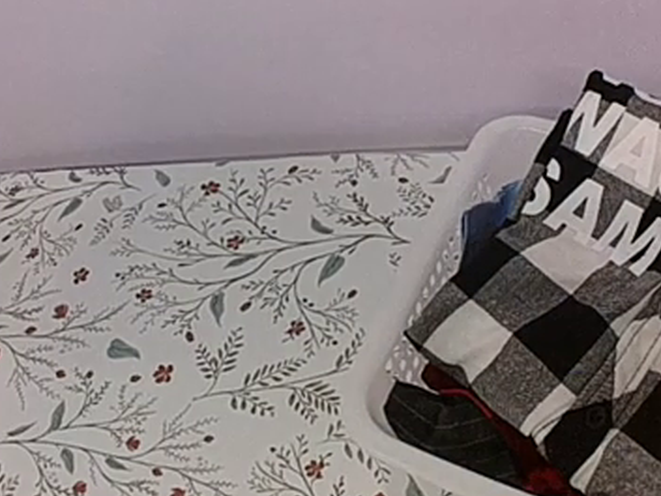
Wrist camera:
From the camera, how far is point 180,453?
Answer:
42.8cm
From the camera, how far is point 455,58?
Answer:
51.7cm
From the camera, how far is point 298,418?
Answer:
43.3cm
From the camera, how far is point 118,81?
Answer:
56.4cm
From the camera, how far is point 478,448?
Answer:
32.1cm
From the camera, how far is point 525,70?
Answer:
52.0cm
